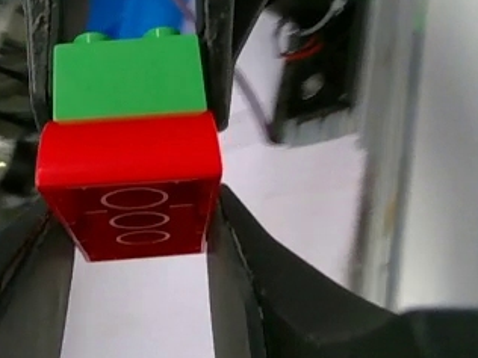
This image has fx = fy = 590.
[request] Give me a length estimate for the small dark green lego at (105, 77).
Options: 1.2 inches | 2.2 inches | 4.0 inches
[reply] 1.2 inches
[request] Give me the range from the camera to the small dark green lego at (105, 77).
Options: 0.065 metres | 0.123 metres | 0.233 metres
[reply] 0.123 metres
